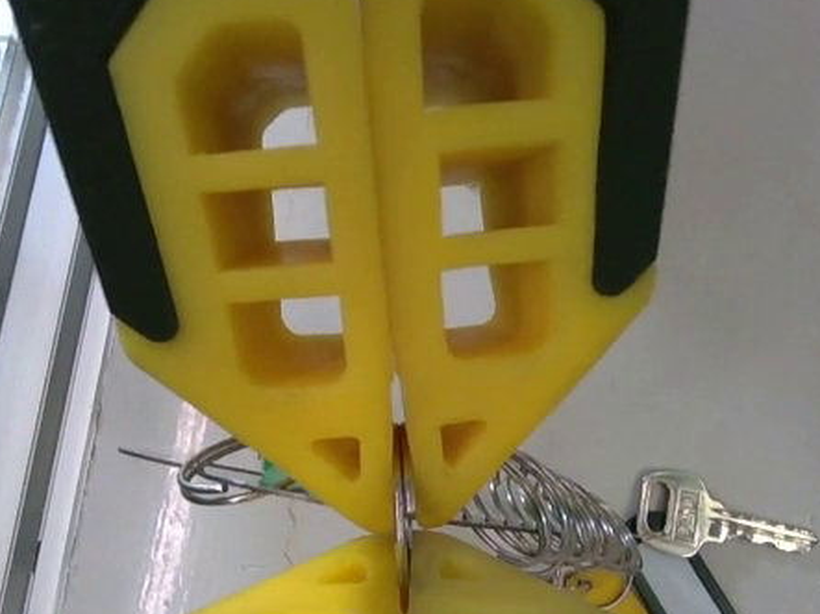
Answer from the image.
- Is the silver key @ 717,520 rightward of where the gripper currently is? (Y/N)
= Y
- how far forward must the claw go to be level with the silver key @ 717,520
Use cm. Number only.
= 9.9
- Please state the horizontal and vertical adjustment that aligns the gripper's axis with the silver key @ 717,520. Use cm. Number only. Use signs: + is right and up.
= 9.5, -8.2
